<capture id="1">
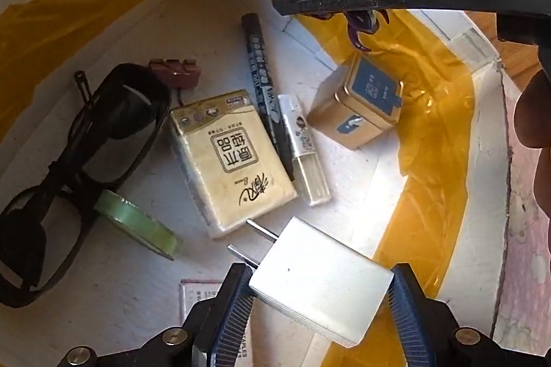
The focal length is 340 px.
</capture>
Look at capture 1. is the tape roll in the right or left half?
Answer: left
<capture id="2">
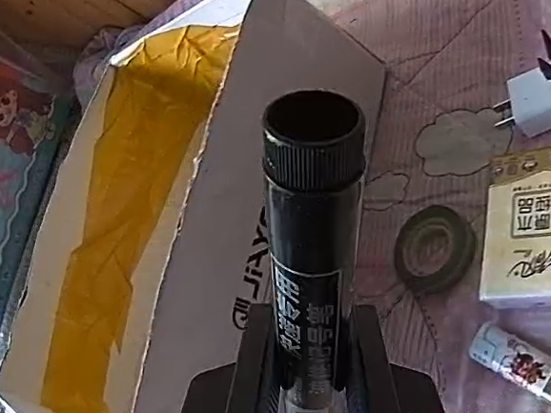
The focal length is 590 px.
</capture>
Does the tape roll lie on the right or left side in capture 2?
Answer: right
